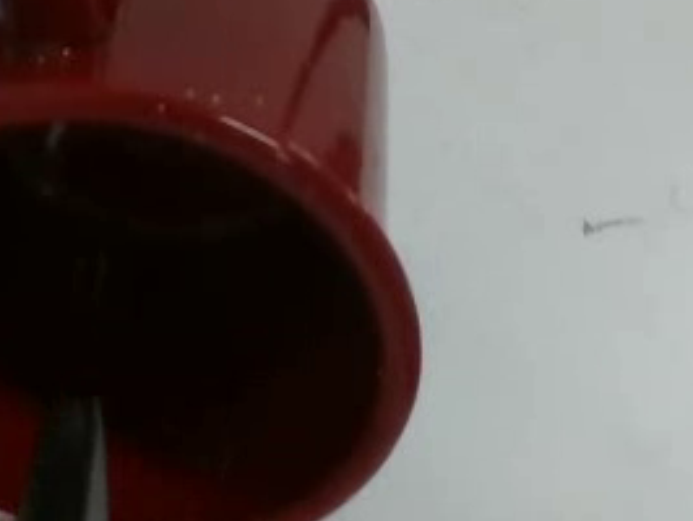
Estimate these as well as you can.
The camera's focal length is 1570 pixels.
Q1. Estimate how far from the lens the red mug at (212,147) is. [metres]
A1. The range from the camera to the red mug at (212,147) is 0.221m.

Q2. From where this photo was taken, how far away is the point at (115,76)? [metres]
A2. The distance between the camera and the point at (115,76) comes out to 0.219m.

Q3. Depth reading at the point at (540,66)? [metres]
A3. From where the picture was taken, the point at (540,66) is about 0.502m away.

